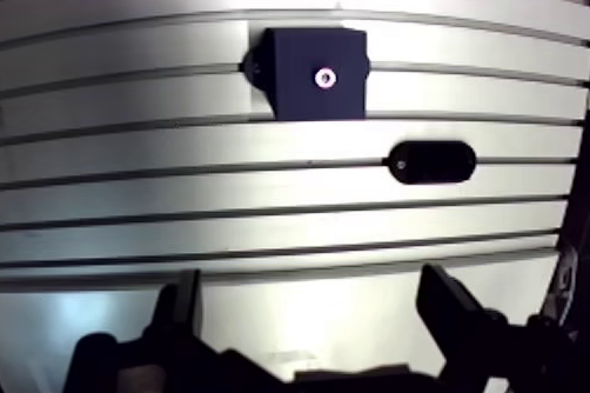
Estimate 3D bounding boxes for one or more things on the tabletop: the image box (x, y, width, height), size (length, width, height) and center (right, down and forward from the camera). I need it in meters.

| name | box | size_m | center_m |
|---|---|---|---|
| dark blue box | [244, 28, 126, 93] | [0.093, 0.073, 0.077] | [0.009, -0.109, 0.377] |
| black oval object | [388, 140, 89, 45] | [0.098, 0.041, 0.028] | [0.147, -0.036, 0.459] |

